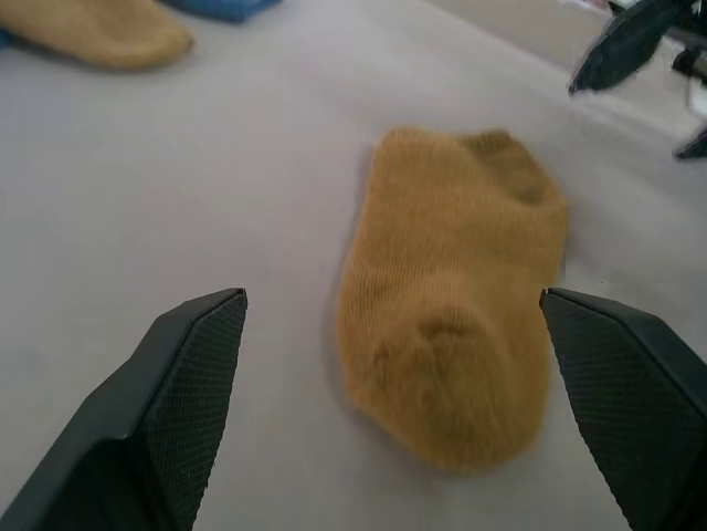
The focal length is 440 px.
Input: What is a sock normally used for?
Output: A sock is worn on the foot to keep it warm and comfortable.
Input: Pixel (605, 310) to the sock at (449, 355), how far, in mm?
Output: Straight line: 47 mm.
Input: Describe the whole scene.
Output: A mustard-coloured sock lies on a pale, smooth-looking surface, with a dark gripper jaw on either side of it. Another tan item and something blue are partly visible at the top left. At the top right there are some dark, pointed parts that look like another gripper.
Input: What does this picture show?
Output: A mustard-coloured sock lies on a pale surface between the two dark jaws of a gripper.
